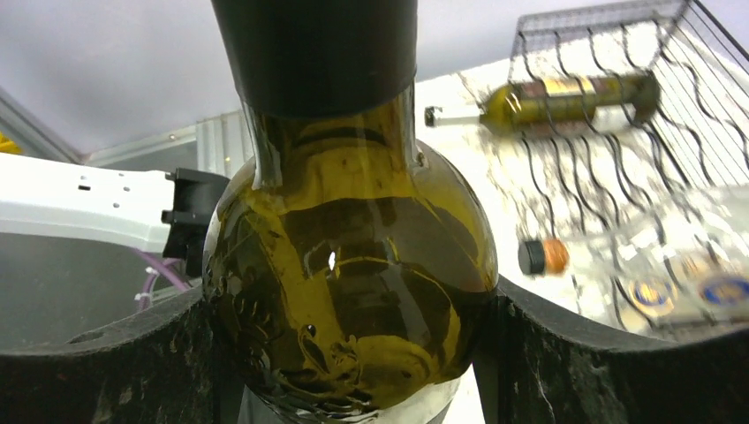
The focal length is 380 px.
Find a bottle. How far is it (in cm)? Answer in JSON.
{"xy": [350, 276], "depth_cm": 7.6}
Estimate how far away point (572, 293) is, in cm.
41.1
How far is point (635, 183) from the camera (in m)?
0.48
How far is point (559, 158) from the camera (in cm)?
51.3
